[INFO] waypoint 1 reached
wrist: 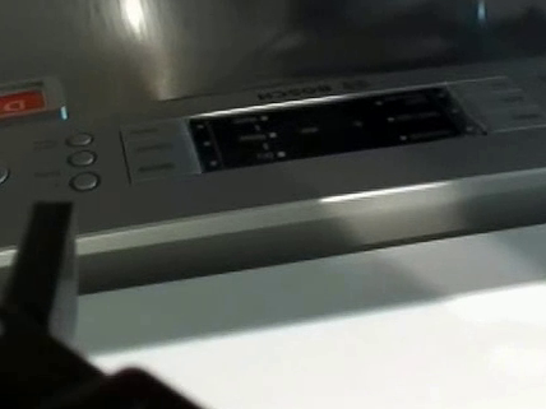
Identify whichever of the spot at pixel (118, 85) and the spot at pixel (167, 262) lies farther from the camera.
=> the spot at pixel (118, 85)
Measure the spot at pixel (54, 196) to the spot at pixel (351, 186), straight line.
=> 11.7 cm
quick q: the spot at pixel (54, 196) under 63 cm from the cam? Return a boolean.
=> true
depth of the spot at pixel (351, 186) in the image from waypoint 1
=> 37.0 cm
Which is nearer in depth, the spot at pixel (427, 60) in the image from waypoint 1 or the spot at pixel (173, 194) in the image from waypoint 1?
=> the spot at pixel (173, 194) in the image from waypoint 1
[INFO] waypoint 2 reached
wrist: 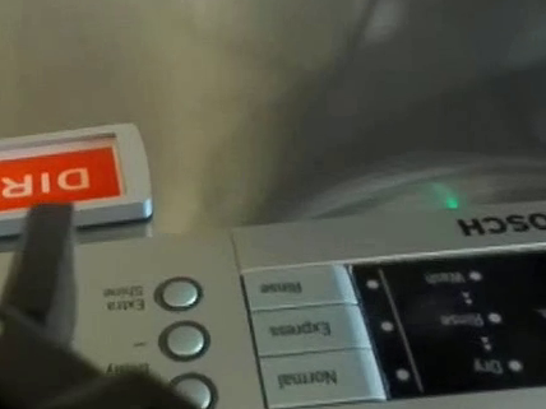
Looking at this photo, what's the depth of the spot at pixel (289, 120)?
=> 38.1 cm
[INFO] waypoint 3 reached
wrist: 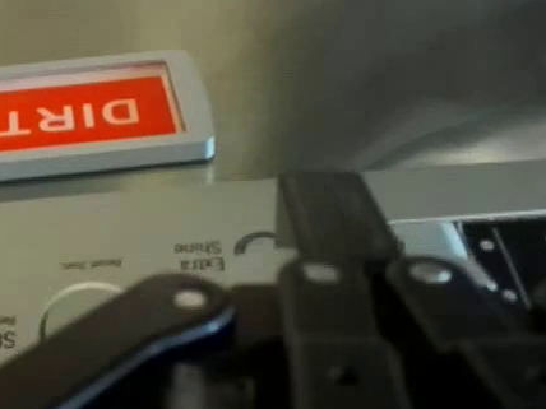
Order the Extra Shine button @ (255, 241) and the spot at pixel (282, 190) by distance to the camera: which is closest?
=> the spot at pixel (282, 190)
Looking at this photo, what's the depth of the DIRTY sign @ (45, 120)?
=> 27.0 cm
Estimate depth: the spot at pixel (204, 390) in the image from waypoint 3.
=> 12.3 cm
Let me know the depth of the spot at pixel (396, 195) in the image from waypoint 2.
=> 33.5 cm
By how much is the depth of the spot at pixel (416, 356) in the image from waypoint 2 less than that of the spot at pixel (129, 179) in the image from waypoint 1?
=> 12.7 cm
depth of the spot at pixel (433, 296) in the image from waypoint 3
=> 12.8 cm
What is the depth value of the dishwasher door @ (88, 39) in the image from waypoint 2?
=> 44.9 cm
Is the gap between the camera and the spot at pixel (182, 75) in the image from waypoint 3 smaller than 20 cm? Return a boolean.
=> false
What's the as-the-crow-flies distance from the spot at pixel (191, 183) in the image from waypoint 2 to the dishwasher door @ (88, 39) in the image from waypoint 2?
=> 14.7 cm
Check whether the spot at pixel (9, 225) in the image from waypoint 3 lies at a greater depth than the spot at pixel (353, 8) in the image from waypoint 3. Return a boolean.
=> false
